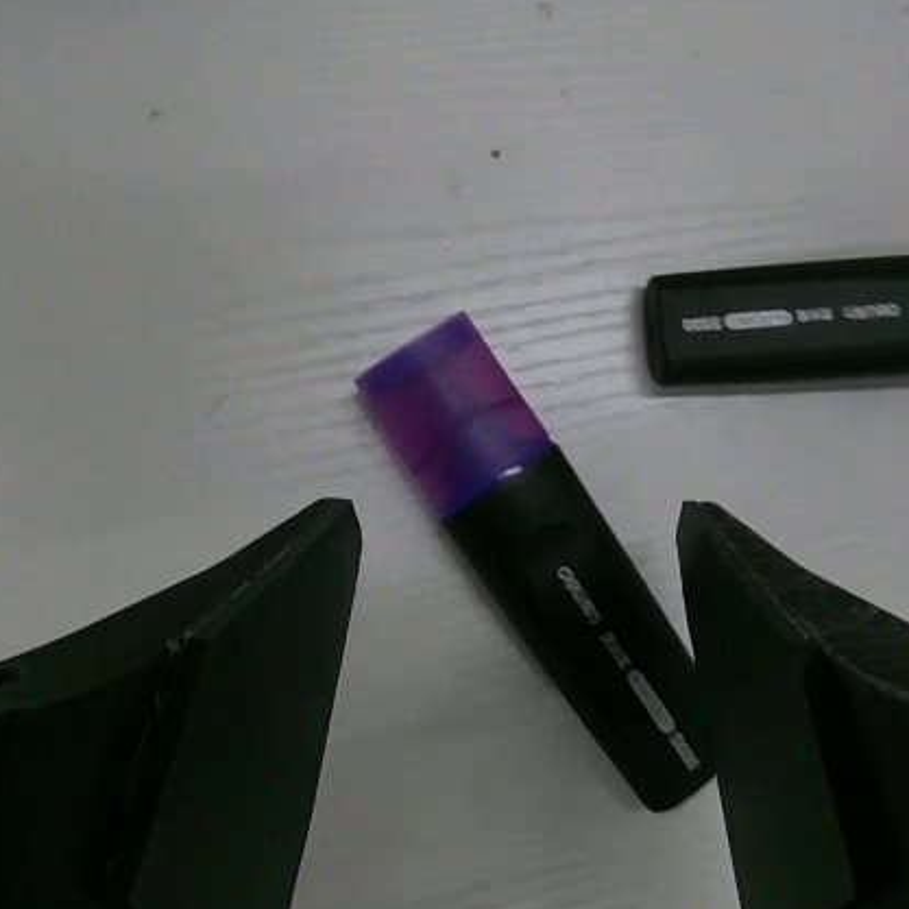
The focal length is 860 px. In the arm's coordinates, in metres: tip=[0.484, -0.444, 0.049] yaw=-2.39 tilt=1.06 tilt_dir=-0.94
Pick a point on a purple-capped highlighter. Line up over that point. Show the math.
Purple-capped highlighter: pixel (502, 487)
Spot straight below the gripper: (504, 520)
Offset right in the picture ≈ -0.001 m
Offset up in the picture ≈ 0.006 m
Picture right, in the arm's axes = (cos(yaw), sin(yaw)) = (cos(-2.39), sin(-2.39)) = (-0.731, -0.683)
Picture up, in the arm's axes = (-sin(yaw), cos(yaw)) = (0.683, -0.731)
Move = offset right · picture right + offset up · picture up = -0.001 · (-0.731, -0.683) + 0.006 · (0.683, -0.731) = (0.005, -0.004) m
New position = tip + move = (0.484, -0.444) + (0.005, -0.004) = (0.489, -0.448) m
Distance to move = √(0.005² + (-0.004)²) = 0.006 m
Lined up before moving (within 0.02 m)? 0.006 < 0.02, so yes
